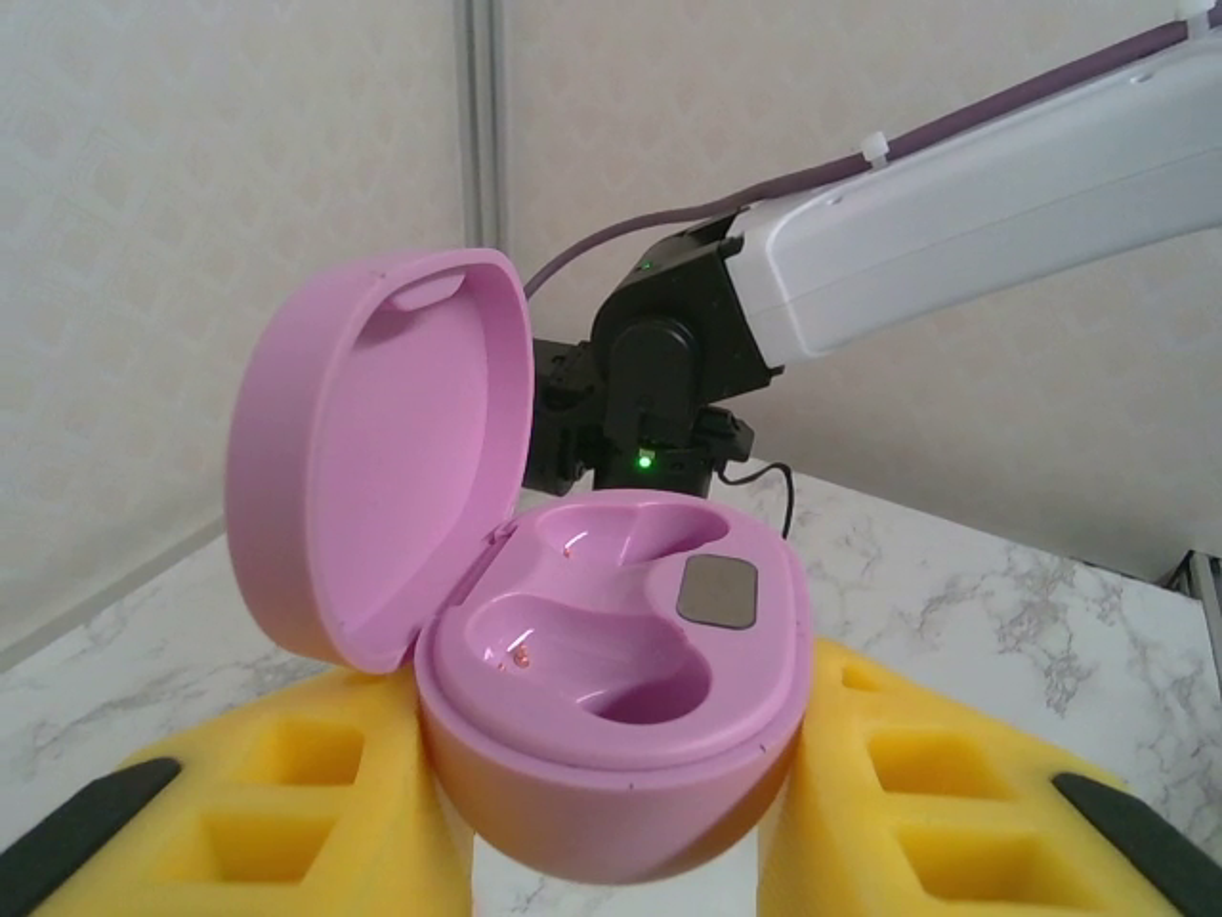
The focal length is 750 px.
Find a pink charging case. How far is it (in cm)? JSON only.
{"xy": [604, 644], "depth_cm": 7.7}
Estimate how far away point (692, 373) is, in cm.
28.5
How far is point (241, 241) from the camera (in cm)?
56.5
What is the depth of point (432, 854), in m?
0.066
